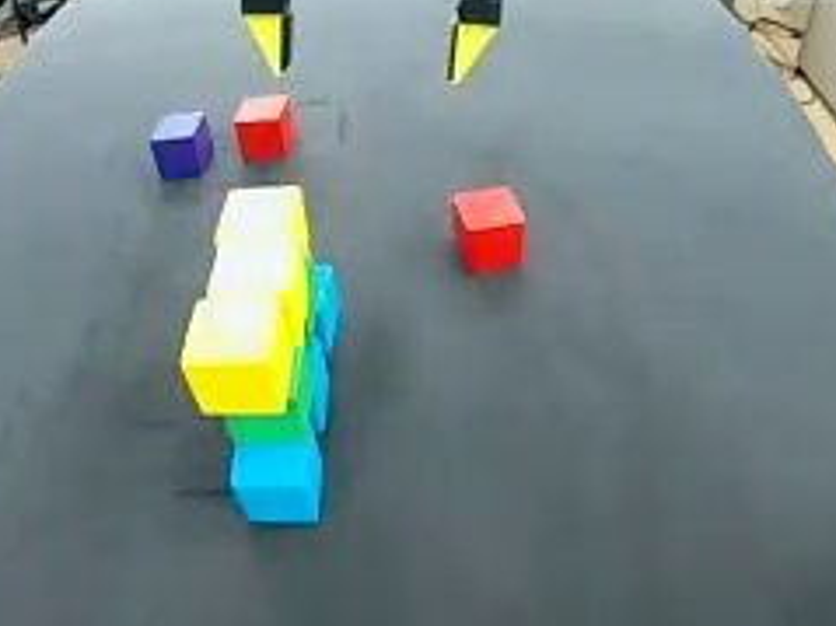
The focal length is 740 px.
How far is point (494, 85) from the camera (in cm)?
49.0
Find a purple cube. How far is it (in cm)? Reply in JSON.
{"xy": [180, 141], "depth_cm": 41.1}
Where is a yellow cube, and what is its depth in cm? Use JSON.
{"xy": [232, 340], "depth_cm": 24.0}
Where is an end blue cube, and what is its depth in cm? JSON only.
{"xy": [271, 473], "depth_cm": 27.5}
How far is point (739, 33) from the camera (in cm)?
55.6
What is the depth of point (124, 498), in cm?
30.4
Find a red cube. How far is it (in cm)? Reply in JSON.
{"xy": [491, 218], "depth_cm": 36.0}
